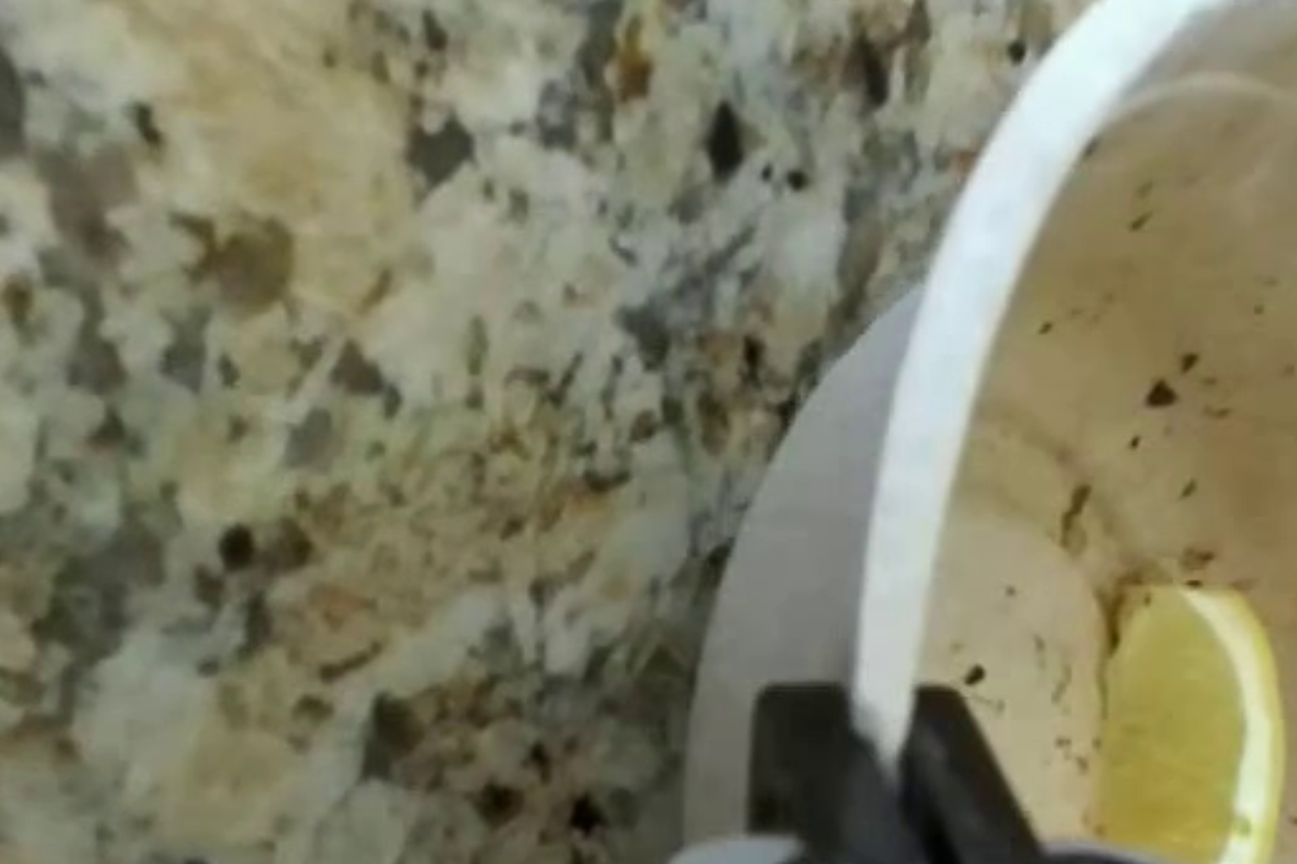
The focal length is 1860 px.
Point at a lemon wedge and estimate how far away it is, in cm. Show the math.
Location: (1194, 738)
Endpoints: (1100, 741), (1282, 756)
Size in pixels = sqrt((1282 - 1100)**2 + (756 - 741)**2) = 183 px
Actual size ~ 2.5 cm
Depth = focal length * actual size / size in pixels = 1860 * 2.5 / 183 = 25.4 cm
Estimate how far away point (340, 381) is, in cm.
20.0
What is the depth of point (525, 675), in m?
0.227
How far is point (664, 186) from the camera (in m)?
0.225
